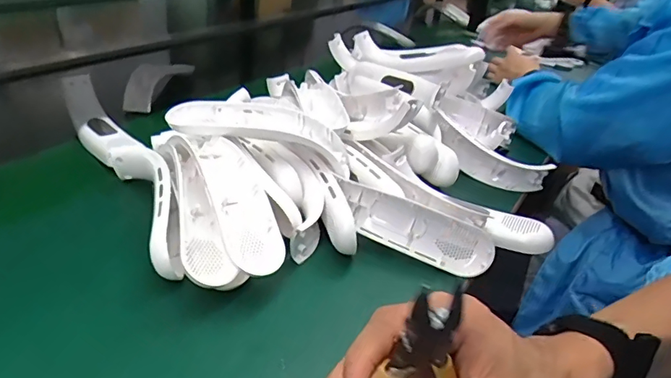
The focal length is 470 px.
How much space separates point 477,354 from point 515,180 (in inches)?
17.83

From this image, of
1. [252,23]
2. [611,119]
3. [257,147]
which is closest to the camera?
[257,147]

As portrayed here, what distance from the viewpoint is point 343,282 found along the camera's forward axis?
17.72 inches

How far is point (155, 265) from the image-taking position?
403 millimetres

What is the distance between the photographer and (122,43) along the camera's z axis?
6.793 feet

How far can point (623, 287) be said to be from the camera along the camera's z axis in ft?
2.390

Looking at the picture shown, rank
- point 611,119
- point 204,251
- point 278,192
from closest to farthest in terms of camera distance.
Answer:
point 204,251, point 278,192, point 611,119

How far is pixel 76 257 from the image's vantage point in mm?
437

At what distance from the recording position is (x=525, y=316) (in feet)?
2.762

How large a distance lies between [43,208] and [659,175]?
2.567 ft

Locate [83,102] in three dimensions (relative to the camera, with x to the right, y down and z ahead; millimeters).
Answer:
(-352, -121, 664)

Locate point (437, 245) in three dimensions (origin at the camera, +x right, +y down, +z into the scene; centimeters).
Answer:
(10.5, 5.7, 48.6)

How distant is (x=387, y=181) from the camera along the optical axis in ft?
1.678

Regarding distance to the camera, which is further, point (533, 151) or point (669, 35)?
point (533, 151)

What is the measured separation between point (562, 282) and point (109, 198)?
70.0 cm

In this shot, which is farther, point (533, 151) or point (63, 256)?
point (533, 151)

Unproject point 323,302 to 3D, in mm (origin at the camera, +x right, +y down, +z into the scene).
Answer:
(-11, 102, 427)

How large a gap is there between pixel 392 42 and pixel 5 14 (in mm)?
1385

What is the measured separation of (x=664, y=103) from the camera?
0.588 metres

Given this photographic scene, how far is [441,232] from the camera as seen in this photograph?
19.11 inches

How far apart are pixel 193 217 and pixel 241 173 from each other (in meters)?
0.064

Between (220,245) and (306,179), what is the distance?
12.2 cm

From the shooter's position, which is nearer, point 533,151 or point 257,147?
point 257,147
